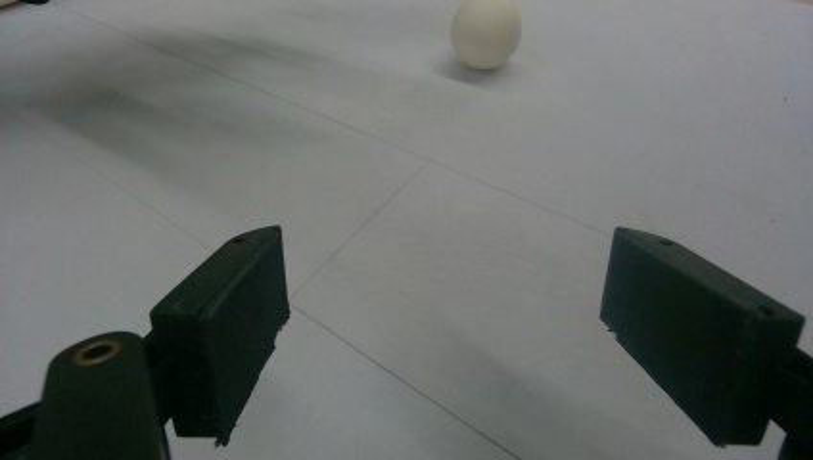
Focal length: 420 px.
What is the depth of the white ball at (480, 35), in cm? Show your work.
Real span ≈ 3.8 cm
Endpoints: (451, 35), (520, 35)
Apparent span = 520 − 451 = 69 px
Distance = focal length × real span ÷ apparent span = 420 × 3.8 ÷ 69 = 23.1 cm
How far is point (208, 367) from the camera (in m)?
0.067
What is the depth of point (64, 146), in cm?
20.6
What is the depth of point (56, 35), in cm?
28.8
